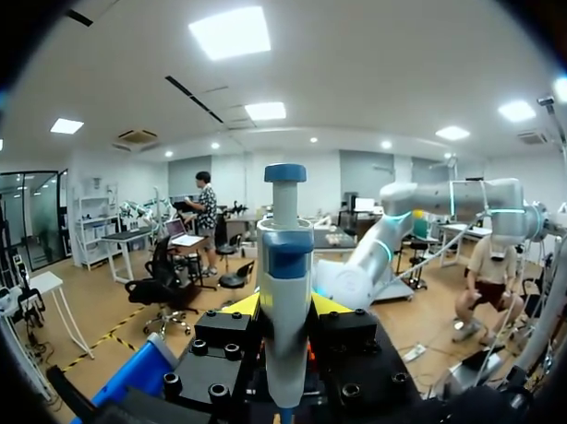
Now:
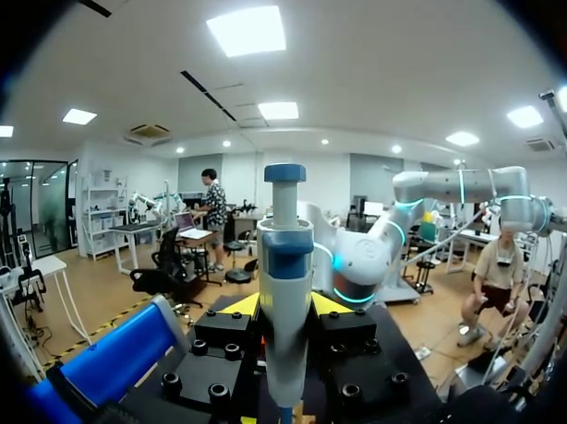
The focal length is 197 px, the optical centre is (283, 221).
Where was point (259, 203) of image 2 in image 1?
[250, 204]
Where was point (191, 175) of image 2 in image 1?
[181, 178]
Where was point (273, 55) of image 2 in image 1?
[258, 57]
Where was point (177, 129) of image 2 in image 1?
[165, 133]
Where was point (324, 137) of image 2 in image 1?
[313, 136]
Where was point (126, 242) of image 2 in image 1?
[119, 250]
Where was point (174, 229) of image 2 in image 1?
[166, 237]
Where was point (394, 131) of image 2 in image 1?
[383, 127]
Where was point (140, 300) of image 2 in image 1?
[137, 309]
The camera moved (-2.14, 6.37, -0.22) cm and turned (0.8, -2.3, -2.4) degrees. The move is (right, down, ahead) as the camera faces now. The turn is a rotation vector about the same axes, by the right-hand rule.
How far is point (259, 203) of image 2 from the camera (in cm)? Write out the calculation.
Same point in image 1: (250, 204)
Lens distortion: small
Corrected for the turn = (250, 204) rotated by (-0.8, 2.3, 2.4) degrees = (259, 206)
Disparity in y = 206 - 203 = 3 px, too small to triangulate
Estimated depth ≈ 538.8 cm
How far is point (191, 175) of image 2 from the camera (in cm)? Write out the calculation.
Same point in image 1: (181, 178)
Lens distortion: too large to triangulate
Estimated depth ≈ 555.9 cm
